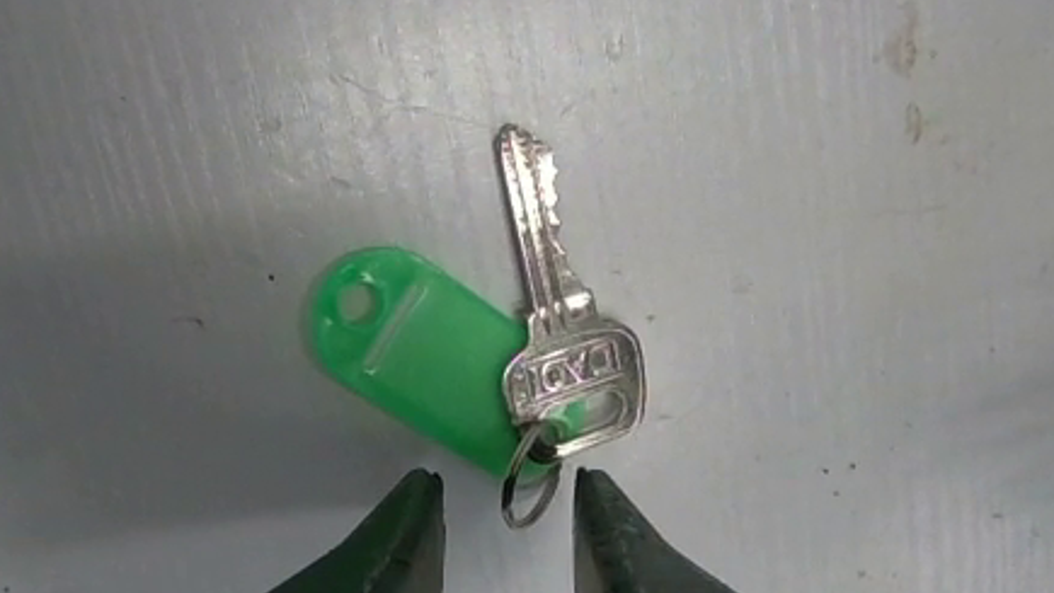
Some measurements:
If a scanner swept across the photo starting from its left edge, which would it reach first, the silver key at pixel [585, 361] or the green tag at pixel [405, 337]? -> The green tag
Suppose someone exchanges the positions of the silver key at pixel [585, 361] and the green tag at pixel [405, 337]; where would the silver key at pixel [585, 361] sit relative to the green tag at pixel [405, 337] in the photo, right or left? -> Left
